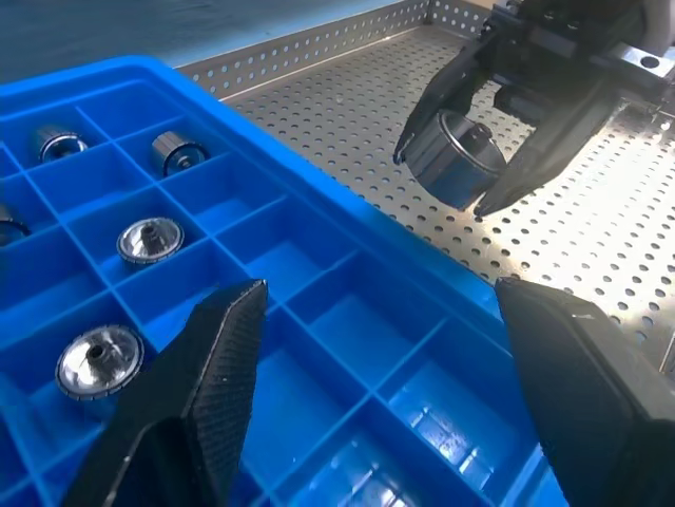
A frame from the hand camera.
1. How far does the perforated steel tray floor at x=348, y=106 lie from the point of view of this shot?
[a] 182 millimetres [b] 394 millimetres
[b]
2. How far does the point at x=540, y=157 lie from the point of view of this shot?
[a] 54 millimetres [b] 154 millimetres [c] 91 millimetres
[b]
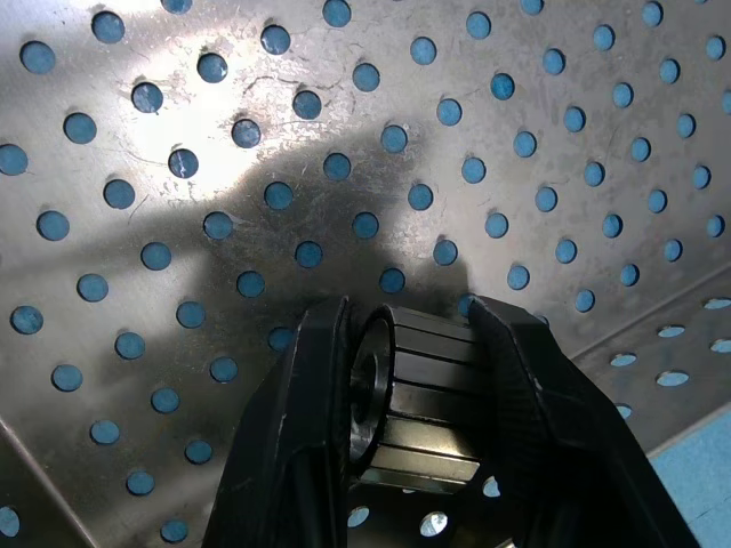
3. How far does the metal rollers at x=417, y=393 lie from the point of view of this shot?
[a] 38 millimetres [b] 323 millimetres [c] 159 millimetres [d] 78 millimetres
[d]
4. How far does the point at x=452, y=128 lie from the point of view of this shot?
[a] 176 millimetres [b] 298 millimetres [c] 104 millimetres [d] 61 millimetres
[c]
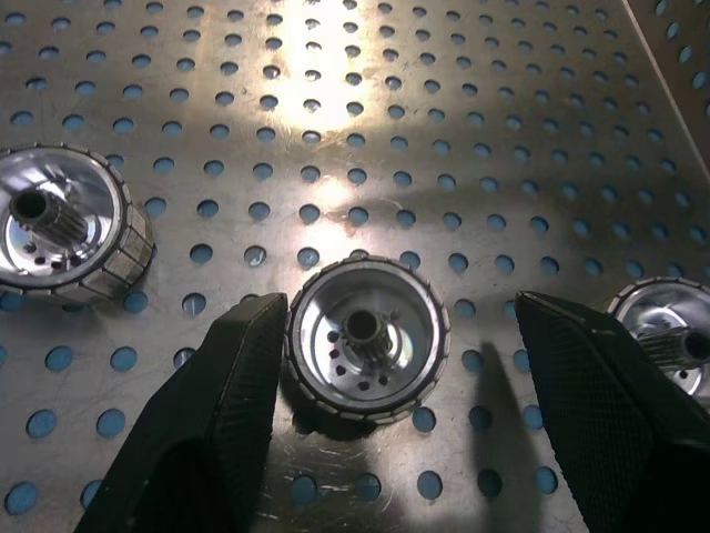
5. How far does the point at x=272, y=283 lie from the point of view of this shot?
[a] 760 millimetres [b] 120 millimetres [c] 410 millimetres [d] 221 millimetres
[b]
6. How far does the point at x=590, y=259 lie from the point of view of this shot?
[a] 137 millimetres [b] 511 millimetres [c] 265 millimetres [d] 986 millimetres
[a]
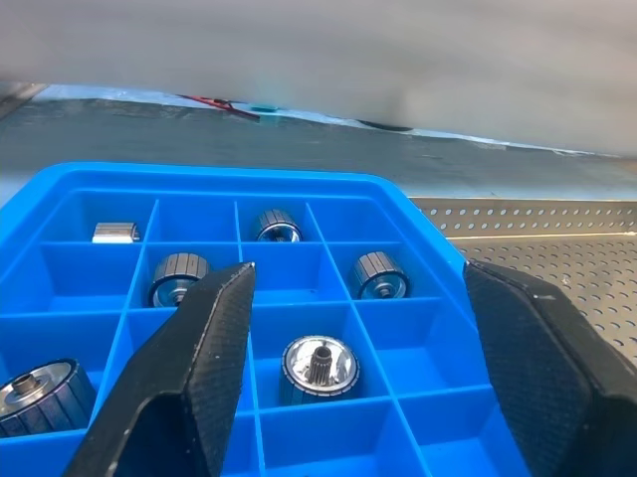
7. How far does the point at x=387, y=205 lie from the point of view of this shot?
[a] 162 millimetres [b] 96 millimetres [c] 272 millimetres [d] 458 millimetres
[c]
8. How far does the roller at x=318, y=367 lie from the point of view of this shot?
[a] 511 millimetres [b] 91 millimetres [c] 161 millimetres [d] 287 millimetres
[c]
